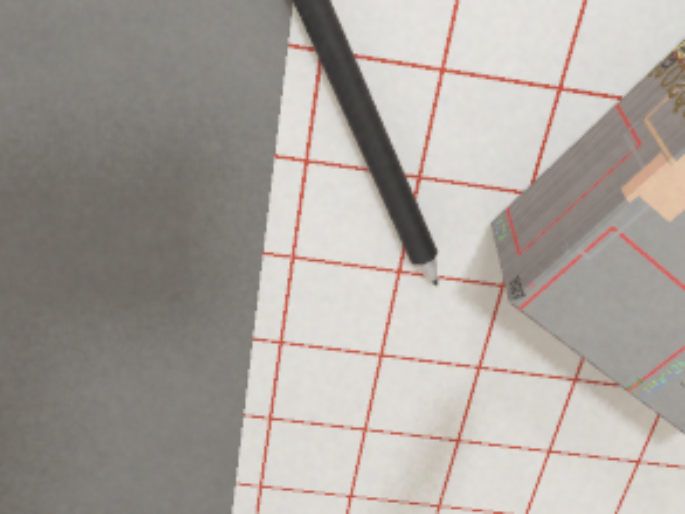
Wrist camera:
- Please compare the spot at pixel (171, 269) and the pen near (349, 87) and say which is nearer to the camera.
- Closer: the pen near (349, 87)
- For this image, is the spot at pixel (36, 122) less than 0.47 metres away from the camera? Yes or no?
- yes
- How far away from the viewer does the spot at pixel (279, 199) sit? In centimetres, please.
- I'd say 21.6 centimetres.
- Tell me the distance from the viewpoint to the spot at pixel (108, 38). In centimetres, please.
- Roughly 19.7 centimetres from the viewpoint.
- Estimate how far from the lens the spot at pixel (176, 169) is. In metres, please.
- Around 0.213 metres.
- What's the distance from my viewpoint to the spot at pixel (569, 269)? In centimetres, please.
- I'd estimate 18.3 centimetres.
